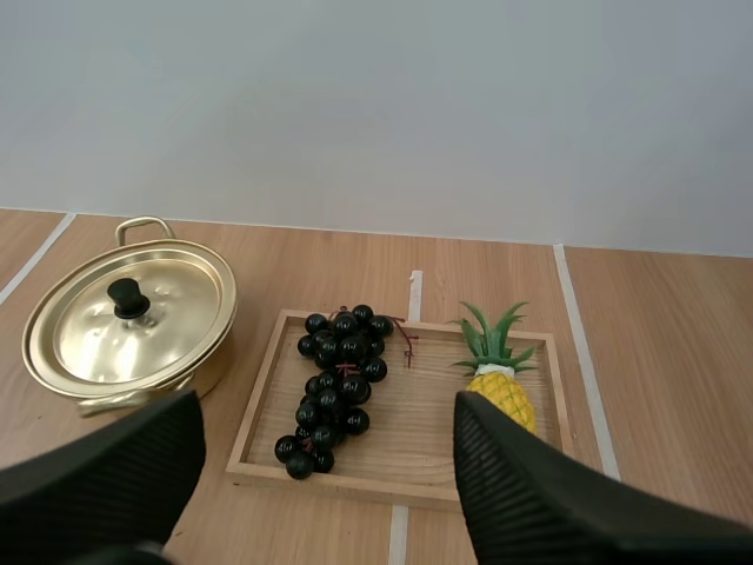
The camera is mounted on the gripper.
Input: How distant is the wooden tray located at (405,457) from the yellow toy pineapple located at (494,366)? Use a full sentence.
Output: The direct distance between the yellow toy pineapple located at (494,366) and the wooden tray located at (405,457) works out to 10.1 centimetres.
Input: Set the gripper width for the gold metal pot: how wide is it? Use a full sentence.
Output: The estimated width of the gold metal pot is 16.3 centimetres.
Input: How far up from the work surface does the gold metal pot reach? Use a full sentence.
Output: The gold metal pot rises 10.0 centimetres from the work surface.
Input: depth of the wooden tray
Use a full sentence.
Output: The camera depth at the wooden tray is 36.3 centimetres.
